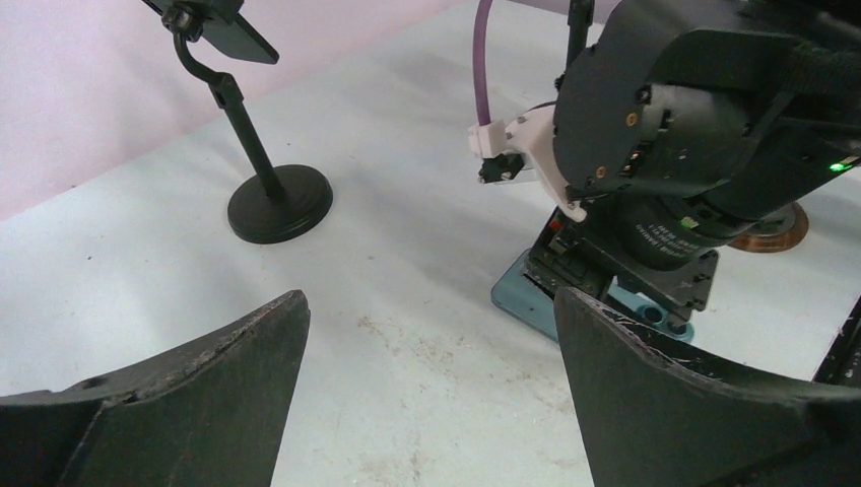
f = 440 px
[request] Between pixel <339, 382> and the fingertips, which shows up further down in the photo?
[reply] pixel <339, 382>
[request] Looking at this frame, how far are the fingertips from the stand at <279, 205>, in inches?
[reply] 13.9in
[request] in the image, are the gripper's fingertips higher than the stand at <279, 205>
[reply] no
